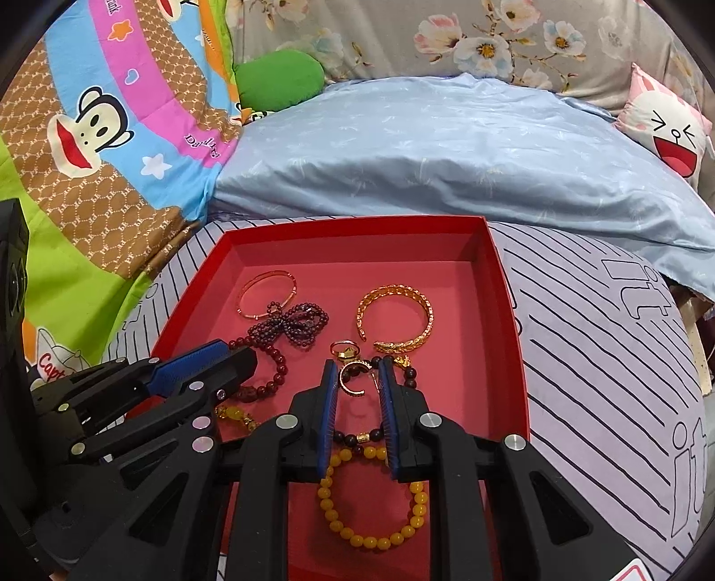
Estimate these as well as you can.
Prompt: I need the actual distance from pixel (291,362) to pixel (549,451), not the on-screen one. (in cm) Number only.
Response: 19.1

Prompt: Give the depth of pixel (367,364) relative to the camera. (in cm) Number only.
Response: 18.2

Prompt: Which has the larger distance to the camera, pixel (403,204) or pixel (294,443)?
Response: pixel (403,204)

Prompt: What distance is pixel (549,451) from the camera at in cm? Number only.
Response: 12.2

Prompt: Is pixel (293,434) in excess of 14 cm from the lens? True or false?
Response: False.

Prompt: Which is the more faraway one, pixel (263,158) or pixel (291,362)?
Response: pixel (263,158)

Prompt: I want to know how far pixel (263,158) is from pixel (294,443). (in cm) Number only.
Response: 45.4

